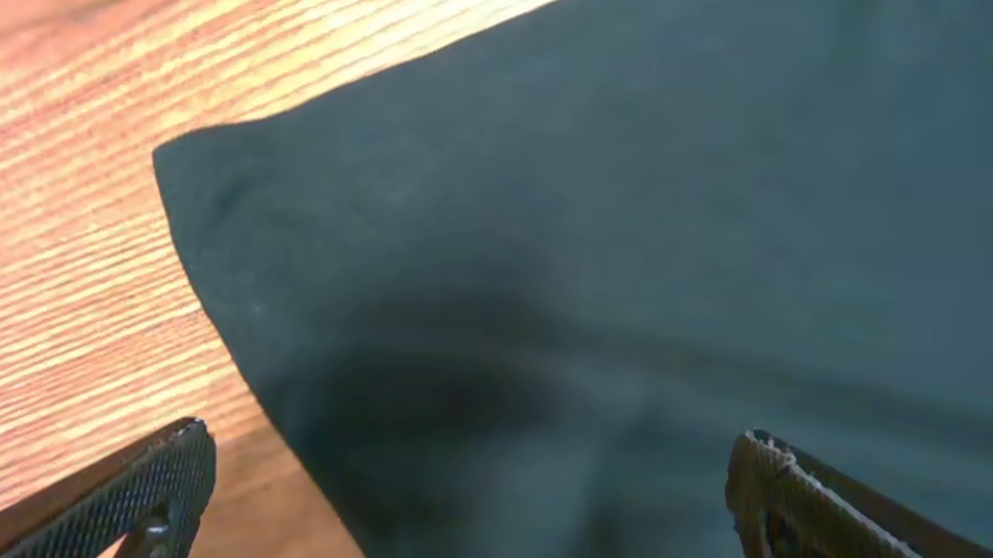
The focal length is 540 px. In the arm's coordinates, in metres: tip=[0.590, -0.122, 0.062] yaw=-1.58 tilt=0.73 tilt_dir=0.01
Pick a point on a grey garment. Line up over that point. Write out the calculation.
Grey garment: pixel (615, 240)
Where the gripper would land: (476, 436)
Error right in the picture ≈ 0.043 m
Error up in the picture ≈ 0.058 m
Picture right, in the arm's axes = (cos(yaw), sin(yaw)) = (cos(-1.58), sin(-1.58)) = (-0.009, -1.000)
Picture up, in the arm's axes = (-sin(yaw), cos(yaw)) = (1.000, -0.009)
Move = error right · picture right + error up · picture up = 0.043 · (-0.009, -1.000) + 0.058 · (1.000, -0.009) = (0.058, -0.044) m
Target = tip + move = (0.590, -0.122) + (0.058, -0.044) = (0.648, -0.166) m
Distance to move = √(0.058² + (-0.044)²) = 0.073 m
Lined up before the move (within 0.02 m)? 0.073 ≥ 0.02, so no
